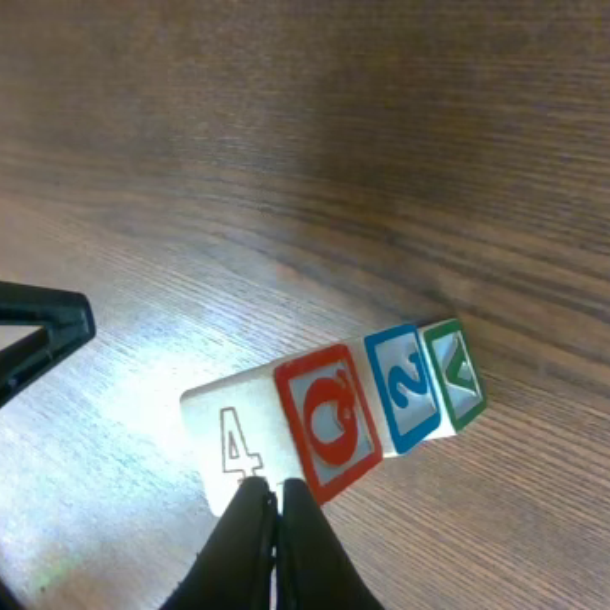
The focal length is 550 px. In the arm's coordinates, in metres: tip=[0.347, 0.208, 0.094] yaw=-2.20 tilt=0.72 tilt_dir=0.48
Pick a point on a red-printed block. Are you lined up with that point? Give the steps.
Red-printed block: pixel (319, 388)
Spot straight below the gripper: (352, 453)
Gap right in the picture ≈ -0.006 m
Gap up in the picture ≈ 0.014 m
Picture right, in the arm's axes = (cos(yaw), sin(yaw)) = (cos(-2.20), sin(-2.20)) = (-0.589, -0.808)
Picture up, in the arm's axes = (-sin(yaw), cos(yaw)) = (0.808, -0.589)
Move = gap right * picture right + gap up * picture up = -0.006 * (-0.589, -0.808) + 0.014 * (0.808, -0.589) = (0.015, -0.003) m
Target = tip + move = (0.347, 0.208) + (0.015, -0.003) = (0.362, 0.205) m
Length of the move = sqrt(0.015^2 + (-0.003)^2) = 0.015 m
Lined up (within 0.02 m)? 0.015 < 0.02, so yes
